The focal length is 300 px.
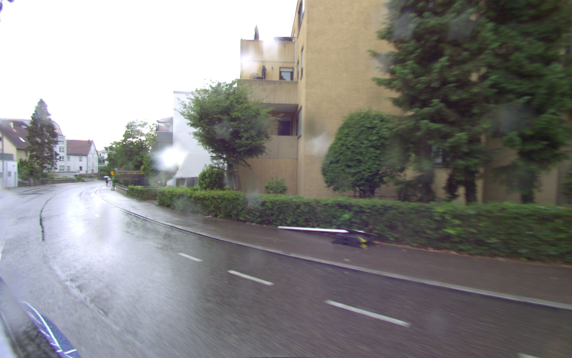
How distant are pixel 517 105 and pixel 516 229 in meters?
2.45

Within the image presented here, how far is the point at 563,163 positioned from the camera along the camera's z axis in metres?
5.98

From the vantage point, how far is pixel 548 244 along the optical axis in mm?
5125

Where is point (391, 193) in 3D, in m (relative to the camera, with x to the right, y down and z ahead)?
(4.92, 0.69, 13.30)

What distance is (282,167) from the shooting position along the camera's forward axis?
15.5 meters

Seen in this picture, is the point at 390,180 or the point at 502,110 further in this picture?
the point at 390,180

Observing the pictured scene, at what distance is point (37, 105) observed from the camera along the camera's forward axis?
60650mm

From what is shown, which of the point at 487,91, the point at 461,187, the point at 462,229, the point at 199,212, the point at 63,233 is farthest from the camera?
the point at 199,212

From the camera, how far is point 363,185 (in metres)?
9.54

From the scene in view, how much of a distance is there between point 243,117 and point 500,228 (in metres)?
8.68

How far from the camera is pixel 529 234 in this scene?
17.2 feet

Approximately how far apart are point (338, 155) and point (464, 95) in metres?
4.41

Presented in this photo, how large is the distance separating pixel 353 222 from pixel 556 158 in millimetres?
4321

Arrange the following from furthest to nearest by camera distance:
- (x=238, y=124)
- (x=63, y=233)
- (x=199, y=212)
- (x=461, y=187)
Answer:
1. (x=199, y=212)
2. (x=238, y=124)
3. (x=63, y=233)
4. (x=461, y=187)

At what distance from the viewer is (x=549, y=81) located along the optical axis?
19.1ft

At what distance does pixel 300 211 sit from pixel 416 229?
122 inches

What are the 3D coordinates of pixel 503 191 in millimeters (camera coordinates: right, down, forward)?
(6239, 379, 8376)

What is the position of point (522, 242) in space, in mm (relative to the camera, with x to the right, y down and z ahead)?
(4276, 1109, 5268)

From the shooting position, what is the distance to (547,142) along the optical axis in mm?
6099

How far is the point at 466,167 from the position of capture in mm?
7530

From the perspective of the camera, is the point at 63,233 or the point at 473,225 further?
the point at 63,233

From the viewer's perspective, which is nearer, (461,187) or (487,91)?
(487,91)

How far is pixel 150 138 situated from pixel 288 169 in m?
66.9
